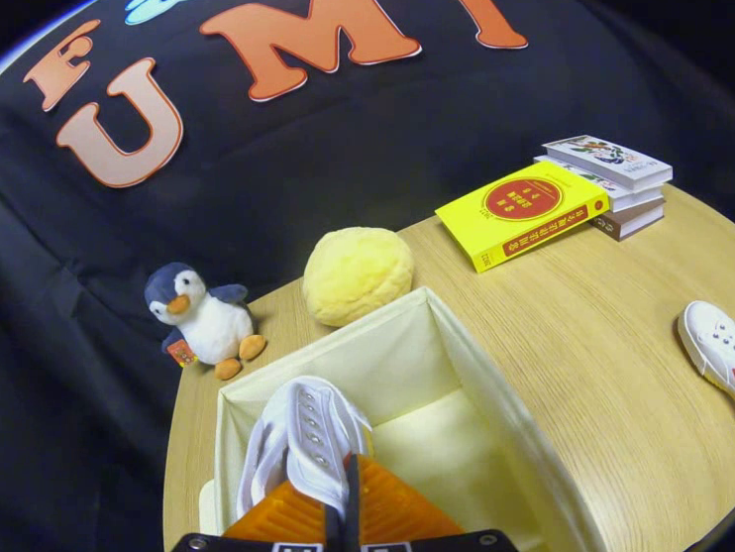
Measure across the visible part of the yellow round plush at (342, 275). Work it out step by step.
True span ≈ 15.6 cm
Opposite edges: (305, 295), (406, 243)
Span in the image = √((406 − 305)² + (295 − 243)²) = 114 px
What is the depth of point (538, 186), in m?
0.413
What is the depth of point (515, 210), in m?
0.415
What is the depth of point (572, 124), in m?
0.465
